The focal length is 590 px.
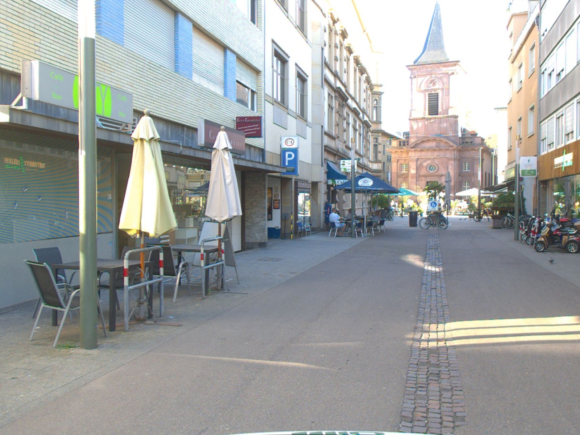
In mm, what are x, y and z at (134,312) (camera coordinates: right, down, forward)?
(-2043, 1191, 7762)

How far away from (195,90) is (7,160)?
7020mm

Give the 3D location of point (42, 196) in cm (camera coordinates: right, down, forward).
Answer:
(-378, -31, 907)

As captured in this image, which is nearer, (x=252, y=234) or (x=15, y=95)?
(x=15, y=95)

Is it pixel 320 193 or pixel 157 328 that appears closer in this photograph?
pixel 157 328

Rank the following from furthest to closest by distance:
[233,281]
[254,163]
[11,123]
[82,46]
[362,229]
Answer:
1. [362,229]
2. [254,163]
3. [233,281]
4. [11,123]
5. [82,46]

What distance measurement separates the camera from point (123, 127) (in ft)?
34.0

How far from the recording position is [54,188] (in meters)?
9.41

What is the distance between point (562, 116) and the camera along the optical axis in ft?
82.2

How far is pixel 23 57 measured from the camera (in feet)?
28.0

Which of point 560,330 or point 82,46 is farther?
point 560,330

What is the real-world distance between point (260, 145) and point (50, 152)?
11311mm

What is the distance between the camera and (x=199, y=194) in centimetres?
1663

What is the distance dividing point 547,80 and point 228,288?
23.4 metres

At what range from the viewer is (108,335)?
271 inches

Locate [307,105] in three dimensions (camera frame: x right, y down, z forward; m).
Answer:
(0.83, -5.19, 28.34)

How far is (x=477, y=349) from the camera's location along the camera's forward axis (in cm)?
657

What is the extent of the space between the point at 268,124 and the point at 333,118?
14.8 meters

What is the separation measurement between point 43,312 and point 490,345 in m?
6.07

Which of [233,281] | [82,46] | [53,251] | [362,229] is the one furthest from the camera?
[362,229]

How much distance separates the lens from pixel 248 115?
62.2ft

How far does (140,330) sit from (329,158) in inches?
1098

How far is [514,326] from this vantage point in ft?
25.2
